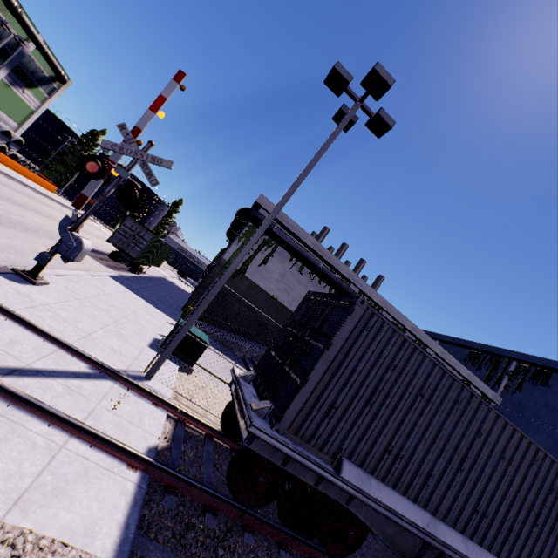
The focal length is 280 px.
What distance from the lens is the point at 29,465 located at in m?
3.09

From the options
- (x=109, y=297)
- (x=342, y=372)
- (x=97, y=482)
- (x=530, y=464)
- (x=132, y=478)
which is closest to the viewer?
(x=97, y=482)

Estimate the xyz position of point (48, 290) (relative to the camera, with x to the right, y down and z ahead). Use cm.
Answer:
(-641, 33, 776)

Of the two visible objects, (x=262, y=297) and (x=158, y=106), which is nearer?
(x=158, y=106)

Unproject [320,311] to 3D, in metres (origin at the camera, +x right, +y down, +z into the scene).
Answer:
(0.86, 0.68, 5.82)

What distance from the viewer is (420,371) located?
5234mm

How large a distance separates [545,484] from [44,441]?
9382 millimetres

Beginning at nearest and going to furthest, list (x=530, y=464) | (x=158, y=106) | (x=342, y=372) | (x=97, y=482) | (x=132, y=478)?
(x=97, y=482) → (x=132, y=478) → (x=342, y=372) → (x=530, y=464) → (x=158, y=106)

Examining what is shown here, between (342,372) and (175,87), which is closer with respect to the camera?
(342,372)

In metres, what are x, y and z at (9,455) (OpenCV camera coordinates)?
(-2.94, 1.93, 3.04)

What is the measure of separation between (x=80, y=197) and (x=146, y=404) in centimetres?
615

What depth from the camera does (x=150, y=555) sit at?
127 inches

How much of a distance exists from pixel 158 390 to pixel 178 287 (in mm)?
31504

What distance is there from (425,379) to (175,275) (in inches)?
2453

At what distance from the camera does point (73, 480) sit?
3.27m

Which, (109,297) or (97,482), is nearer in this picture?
(97,482)

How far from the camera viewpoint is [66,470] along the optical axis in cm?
333

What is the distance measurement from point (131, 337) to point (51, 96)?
51683mm

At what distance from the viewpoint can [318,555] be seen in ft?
16.0

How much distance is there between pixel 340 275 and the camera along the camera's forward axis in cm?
2431

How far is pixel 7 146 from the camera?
32.6 meters

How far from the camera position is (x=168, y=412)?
6.26 meters

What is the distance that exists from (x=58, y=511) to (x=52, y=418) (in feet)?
4.46
